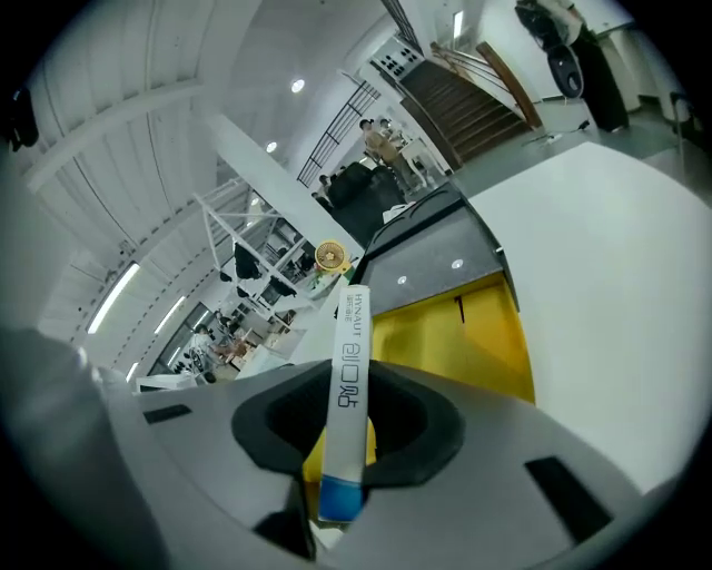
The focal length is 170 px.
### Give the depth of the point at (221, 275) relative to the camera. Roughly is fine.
2.58 metres

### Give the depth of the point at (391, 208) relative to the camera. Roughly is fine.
1.08 metres

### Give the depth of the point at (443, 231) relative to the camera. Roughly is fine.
0.21 metres

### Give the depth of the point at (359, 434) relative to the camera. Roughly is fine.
0.07 metres

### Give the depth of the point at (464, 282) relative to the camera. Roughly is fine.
0.13 metres

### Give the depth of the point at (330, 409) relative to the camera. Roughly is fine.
0.07 metres

